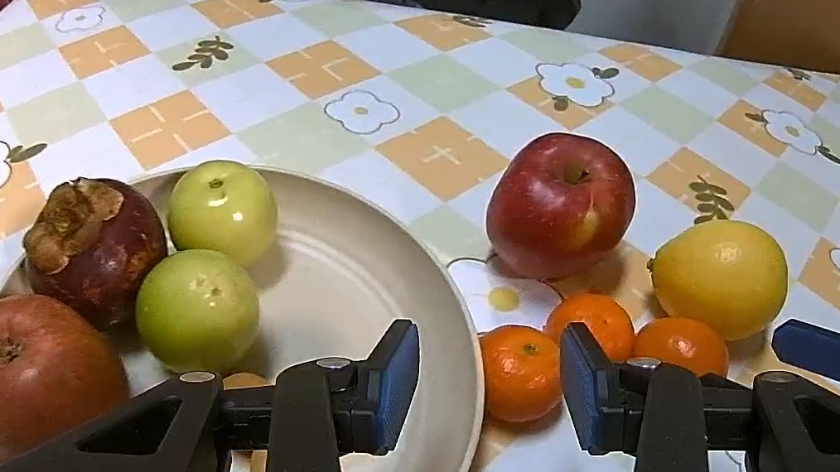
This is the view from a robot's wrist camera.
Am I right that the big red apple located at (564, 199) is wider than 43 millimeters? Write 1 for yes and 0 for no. 1
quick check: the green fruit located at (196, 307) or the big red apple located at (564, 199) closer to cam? green fruit
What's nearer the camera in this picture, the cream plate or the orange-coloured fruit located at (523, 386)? orange-coloured fruit
